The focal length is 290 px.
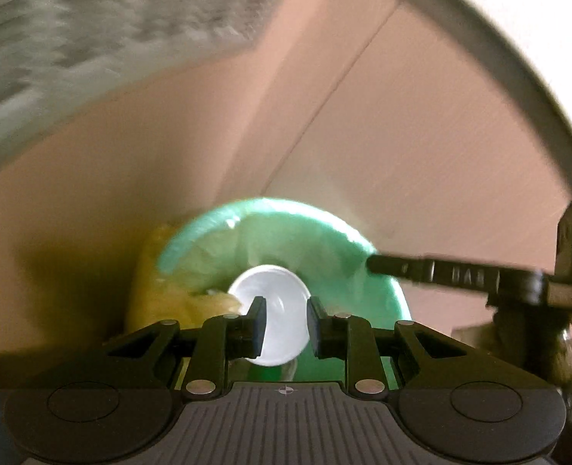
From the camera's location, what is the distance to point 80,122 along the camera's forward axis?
102 millimetres

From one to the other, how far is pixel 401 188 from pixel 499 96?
14.9 cm

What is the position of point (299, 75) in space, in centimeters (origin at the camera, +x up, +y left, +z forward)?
(15.8, -1.3, 25.8)

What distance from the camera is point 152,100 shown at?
0.14m

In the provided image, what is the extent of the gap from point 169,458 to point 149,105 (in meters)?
0.17

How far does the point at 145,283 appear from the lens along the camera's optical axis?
0.21m

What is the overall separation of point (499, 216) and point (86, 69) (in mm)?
355

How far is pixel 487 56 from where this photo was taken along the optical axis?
0.532 ft

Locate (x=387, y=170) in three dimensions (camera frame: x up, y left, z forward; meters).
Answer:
(0.066, -0.108, 0.288)

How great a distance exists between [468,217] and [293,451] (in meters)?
0.31

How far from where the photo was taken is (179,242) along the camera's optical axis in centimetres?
23.4

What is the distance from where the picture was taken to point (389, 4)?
173 millimetres

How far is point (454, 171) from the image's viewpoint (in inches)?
9.79

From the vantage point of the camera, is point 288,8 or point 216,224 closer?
point 288,8

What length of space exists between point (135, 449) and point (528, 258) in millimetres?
385

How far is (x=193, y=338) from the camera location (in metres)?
0.09

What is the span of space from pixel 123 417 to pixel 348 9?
29.3 cm

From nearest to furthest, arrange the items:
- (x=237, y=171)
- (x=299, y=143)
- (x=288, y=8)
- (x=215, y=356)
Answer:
(x=215, y=356), (x=288, y=8), (x=299, y=143), (x=237, y=171)

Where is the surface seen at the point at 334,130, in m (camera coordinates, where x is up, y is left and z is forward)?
(0.107, -0.051, 0.287)

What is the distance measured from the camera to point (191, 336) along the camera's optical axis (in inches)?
3.45

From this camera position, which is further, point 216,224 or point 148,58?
point 216,224

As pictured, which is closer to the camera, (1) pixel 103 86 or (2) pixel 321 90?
(1) pixel 103 86

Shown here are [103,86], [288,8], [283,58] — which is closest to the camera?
[103,86]
